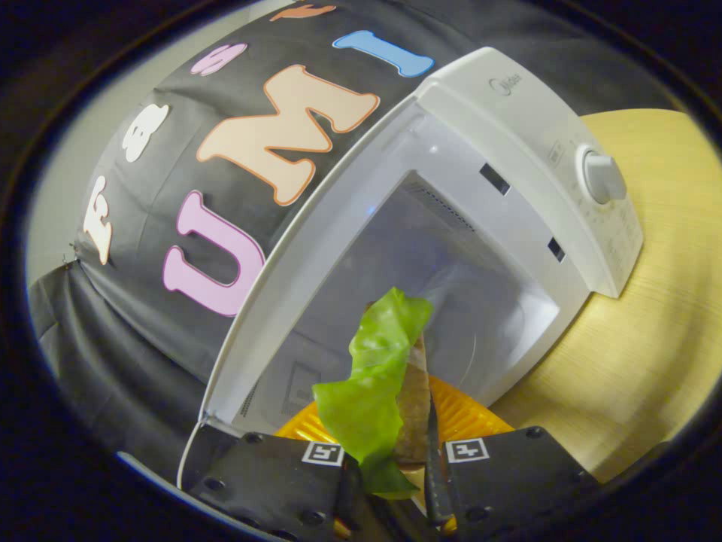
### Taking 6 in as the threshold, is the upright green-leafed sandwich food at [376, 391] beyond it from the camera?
No

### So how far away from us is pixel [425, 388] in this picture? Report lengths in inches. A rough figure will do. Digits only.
4

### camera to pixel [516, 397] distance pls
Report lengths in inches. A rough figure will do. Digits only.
7

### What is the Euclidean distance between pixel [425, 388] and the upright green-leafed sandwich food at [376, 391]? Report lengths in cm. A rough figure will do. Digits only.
3

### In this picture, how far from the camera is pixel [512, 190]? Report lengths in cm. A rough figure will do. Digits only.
13

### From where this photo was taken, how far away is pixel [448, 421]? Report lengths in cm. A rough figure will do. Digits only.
8

